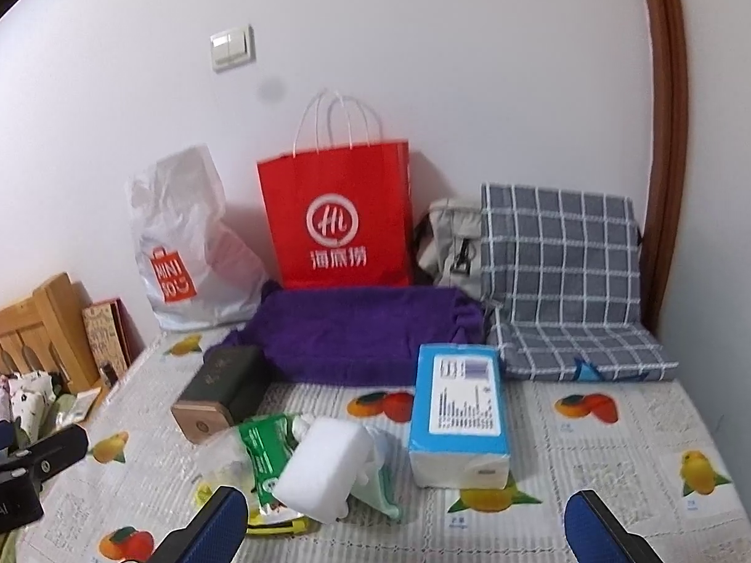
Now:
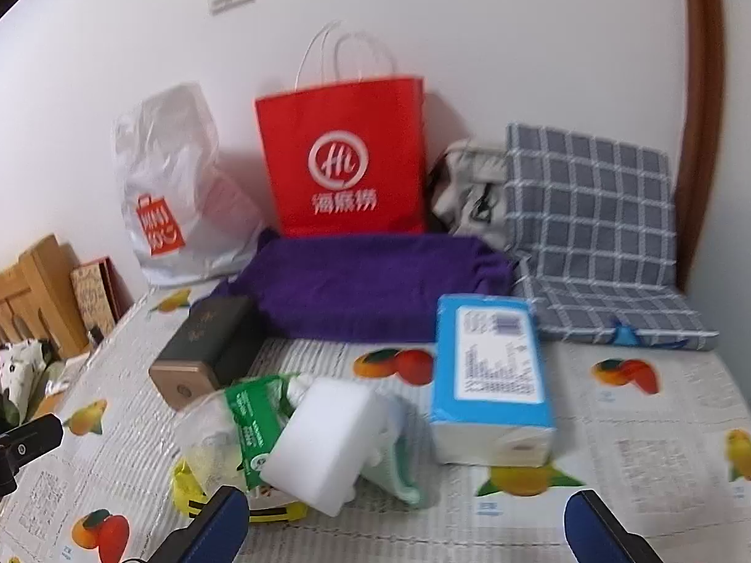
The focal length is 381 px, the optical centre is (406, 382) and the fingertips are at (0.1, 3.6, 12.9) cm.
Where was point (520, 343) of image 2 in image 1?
[485, 385]
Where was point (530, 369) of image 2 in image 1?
[492, 407]
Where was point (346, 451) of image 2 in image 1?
[340, 474]
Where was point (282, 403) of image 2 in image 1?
[288, 437]
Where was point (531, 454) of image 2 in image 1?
[495, 478]
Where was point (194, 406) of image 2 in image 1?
[212, 440]
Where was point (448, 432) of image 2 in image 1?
[424, 460]
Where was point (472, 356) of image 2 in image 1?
[445, 397]
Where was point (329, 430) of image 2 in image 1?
[327, 457]
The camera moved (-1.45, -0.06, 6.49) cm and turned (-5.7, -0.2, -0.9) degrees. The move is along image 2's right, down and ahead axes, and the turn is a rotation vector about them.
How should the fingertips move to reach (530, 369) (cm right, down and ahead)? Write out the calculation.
Match in image 1: (492, 407)
Lens distortion: too large to triangulate
Depth ≈ 28.7 cm
Right of the camera ≈ 9.8 cm
Down from the camera ≈ -1.0 cm
From the fingertips = (right, down, depth) - fingertips = (9.8, -1.0, 28.7) - (0.1, 3.6, 12.9) = (9.7, -4.6, 15.8) cm
Would closing now pinch that exact spot? no
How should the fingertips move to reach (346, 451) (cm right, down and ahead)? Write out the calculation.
Match in image 1: (340, 474)
Lens distortion: small
With the camera's turn undone = (340, 474) rotated by (5.7, 0.2, 0.9) degrees = (341, 434)
Shift in y = 434 - 451 = -17 px
Pixels from centre = 434 - 382 = 52 px
Depth = (focal length * move down - pixels from centre * move ahead) / shift = (381 * (-0.06) - 52 * 6.49) / (-17) = (-22.86 - 337.48) / (-17) = -360.34 / (-17) = 21.2 cm
Right of the camera = (x - centre x) * depth / focal length = (346 - 406) * 21.2 / 381 = -3.3 cm
Down from the camera = (y - centre y) * depth / focal length = (451 - 382) * 21.2 / 381 = 3.8 cm
From the fingertips = (right, down, depth) - fingertips = (-3.3, 3.8, 21.2) - (0.1, 3.6, 12.9) = (-3.4, 0.2, 8.3) cm
Would closing now pinch that exact spot? no
